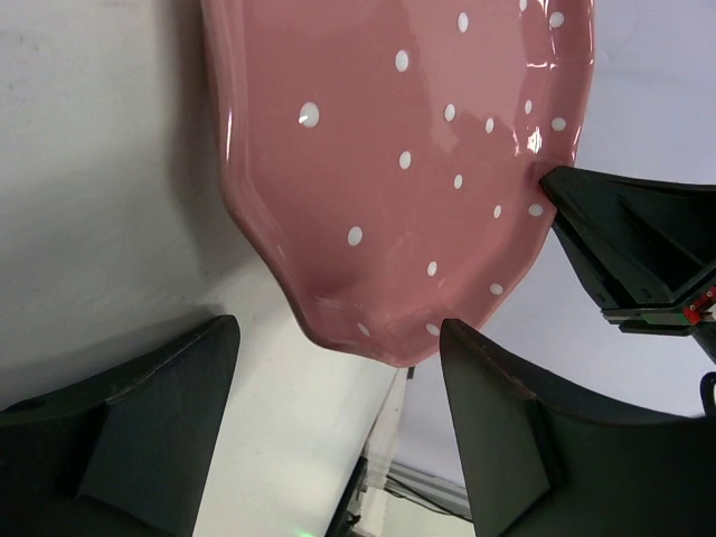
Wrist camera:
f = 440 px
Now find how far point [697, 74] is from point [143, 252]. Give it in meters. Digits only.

0.47

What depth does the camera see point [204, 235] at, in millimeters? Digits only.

121

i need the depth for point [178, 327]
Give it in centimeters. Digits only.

12

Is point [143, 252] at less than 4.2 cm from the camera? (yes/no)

No

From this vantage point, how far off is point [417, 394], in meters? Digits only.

0.69

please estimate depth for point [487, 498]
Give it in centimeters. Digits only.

10

